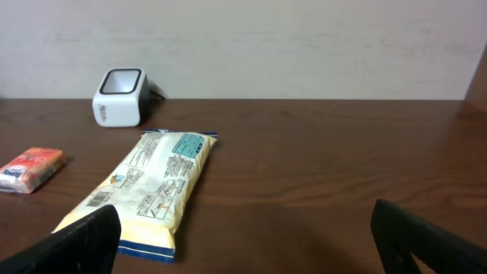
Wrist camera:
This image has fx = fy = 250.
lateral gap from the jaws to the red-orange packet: left by 29.0 centimetres
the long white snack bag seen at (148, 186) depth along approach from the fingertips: 17.0 centimetres
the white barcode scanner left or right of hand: left
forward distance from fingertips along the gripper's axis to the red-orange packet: 20.4 centimetres
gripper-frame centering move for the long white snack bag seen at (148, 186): left by 11.3 centimetres, then down by 10.5 centimetres
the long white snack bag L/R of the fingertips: left
